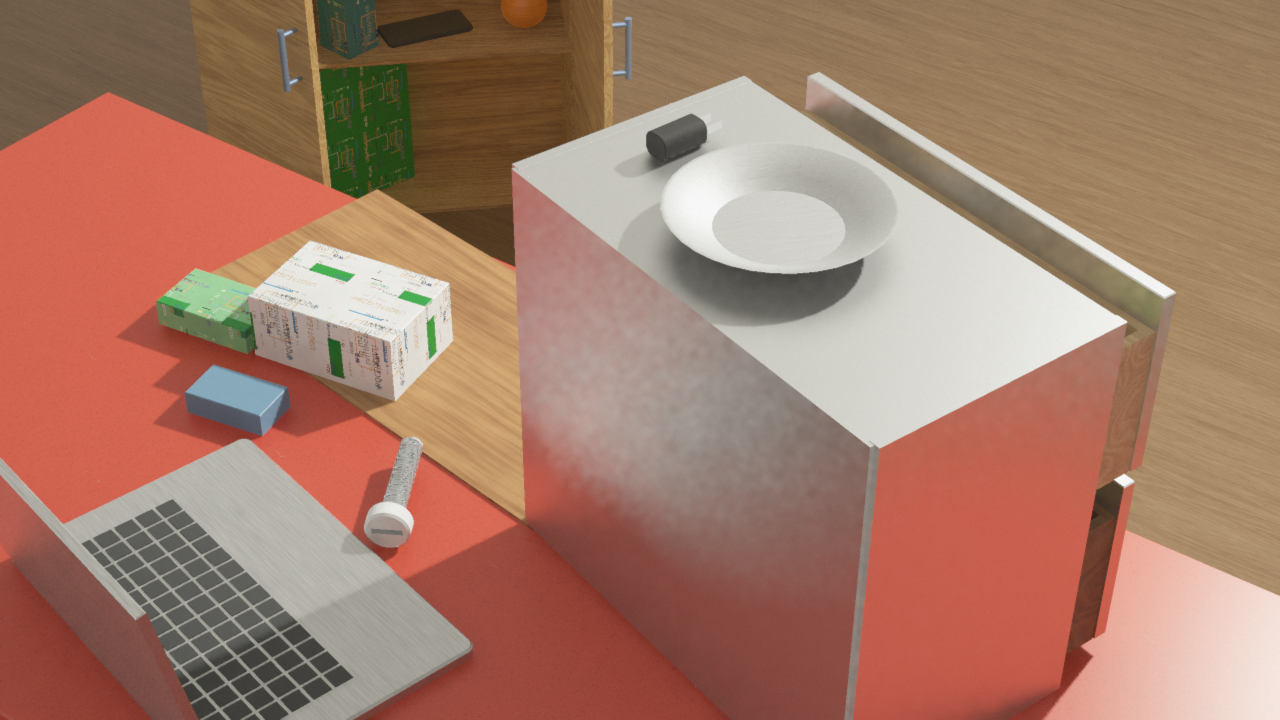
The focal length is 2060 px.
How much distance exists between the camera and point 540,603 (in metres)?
1.621

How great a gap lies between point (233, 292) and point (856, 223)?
0.715m

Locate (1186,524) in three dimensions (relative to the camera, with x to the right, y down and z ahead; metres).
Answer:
(0.812, 0.244, 3.056)

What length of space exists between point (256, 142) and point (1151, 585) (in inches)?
84.63

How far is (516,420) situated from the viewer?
1797mm

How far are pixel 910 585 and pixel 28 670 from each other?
2.241 feet

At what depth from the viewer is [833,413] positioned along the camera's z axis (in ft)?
4.145

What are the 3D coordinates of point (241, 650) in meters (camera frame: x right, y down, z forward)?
(-0.302, 0.220, 1.561)

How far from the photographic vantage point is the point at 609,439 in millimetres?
1514

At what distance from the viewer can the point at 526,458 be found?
1645 mm

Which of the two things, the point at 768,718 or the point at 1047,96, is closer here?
the point at 768,718

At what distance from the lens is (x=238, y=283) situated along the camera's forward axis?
6.272 feet

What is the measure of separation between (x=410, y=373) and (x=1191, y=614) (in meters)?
0.697

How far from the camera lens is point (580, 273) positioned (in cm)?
145.7

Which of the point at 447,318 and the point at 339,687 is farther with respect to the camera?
the point at 447,318

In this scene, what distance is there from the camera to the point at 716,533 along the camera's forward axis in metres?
1.434
